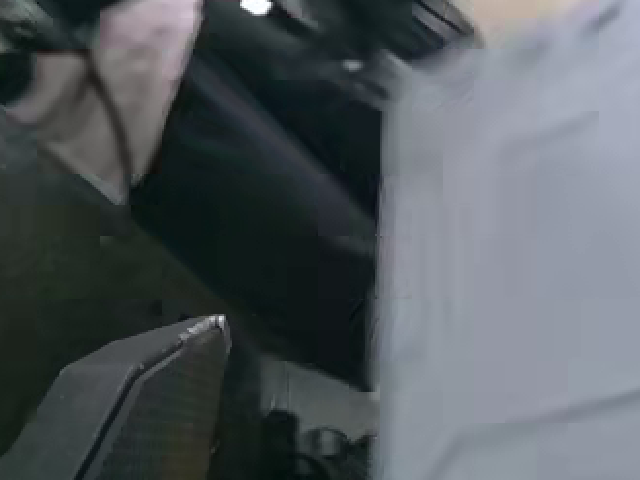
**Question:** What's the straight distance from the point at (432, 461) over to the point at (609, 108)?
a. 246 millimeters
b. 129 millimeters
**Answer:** b

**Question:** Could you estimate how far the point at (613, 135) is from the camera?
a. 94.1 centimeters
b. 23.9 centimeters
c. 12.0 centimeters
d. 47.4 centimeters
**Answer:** b

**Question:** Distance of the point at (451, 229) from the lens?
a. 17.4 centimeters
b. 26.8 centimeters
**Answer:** b

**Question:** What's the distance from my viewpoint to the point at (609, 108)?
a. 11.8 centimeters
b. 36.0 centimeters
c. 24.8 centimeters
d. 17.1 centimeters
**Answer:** c

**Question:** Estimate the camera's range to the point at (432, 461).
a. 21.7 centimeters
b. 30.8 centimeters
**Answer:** a

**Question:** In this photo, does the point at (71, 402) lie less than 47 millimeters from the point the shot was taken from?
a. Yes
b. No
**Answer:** b

